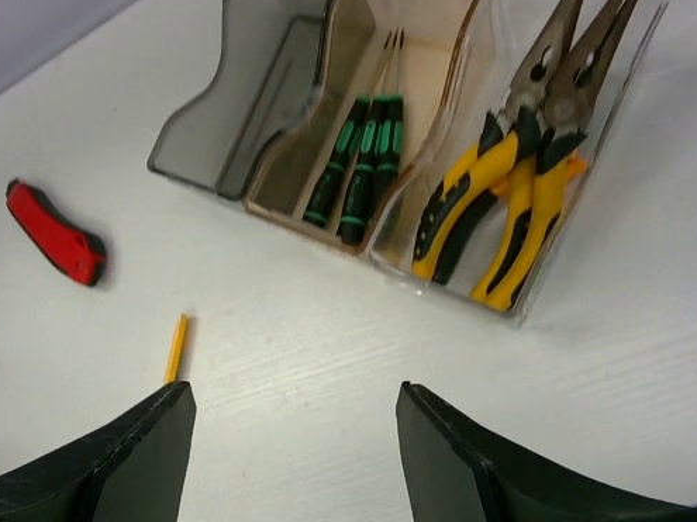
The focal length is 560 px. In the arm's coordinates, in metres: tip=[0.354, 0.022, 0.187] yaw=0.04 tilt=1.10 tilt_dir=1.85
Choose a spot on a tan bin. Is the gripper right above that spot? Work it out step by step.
Tan bin: at (431, 54)
Where the gripper would land: (434, 409)
Offset right in the picture ~ 0.010 m
Offset up in the picture ~ 0.222 m
Picture right, in the arm's axes = (cos(yaw), sin(yaw)) = (cos(0.04), sin(0.04)) = (0.999, 0.040)
Picture up, in the arm's axes = (-sin(yaw), cos(yaw)) = (-0.040, 0.999)
Move = offset right * picture right + offset up * picture up = 0.010 * (0.999, 0.040) + 0.222 * (-0.040, 0.999) = (0.001, 0.222) m
New position = tip + move = (0.354, 0.022) + (0.001, 0.222) = (0.355, 0.244) m
Length of the move = sqrt(0.001**2 + 0.222**2) = 0.222 m
Lined up (within 0.02 m)? 0.222 >= 0.02, so no
